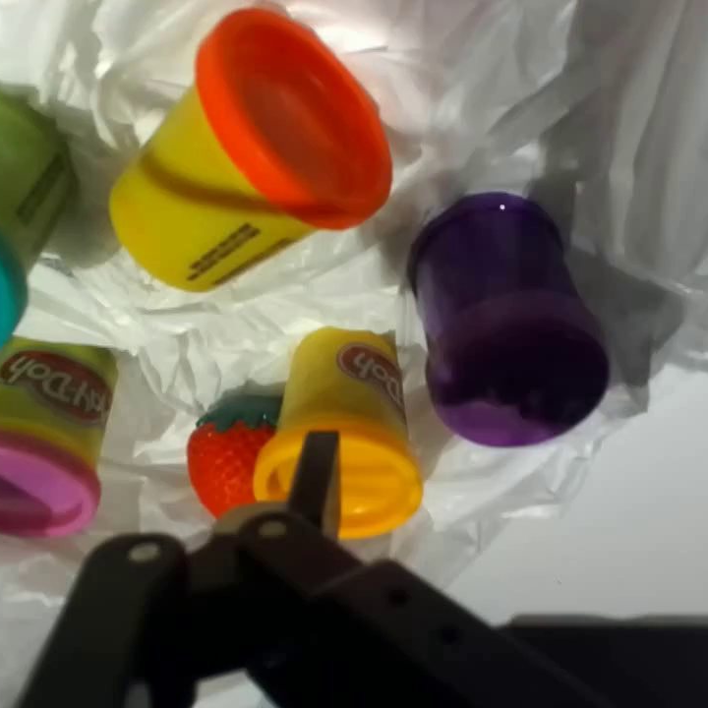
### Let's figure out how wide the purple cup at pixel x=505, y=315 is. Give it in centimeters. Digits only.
4.0

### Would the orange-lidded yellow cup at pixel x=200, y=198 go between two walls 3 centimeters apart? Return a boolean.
false

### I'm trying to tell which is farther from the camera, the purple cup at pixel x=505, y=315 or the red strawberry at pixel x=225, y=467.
red strawberry

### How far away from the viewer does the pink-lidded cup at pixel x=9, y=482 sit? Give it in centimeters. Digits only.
21.1

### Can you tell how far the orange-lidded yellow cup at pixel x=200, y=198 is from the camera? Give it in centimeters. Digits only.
15.4

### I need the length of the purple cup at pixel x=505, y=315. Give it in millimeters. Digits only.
68

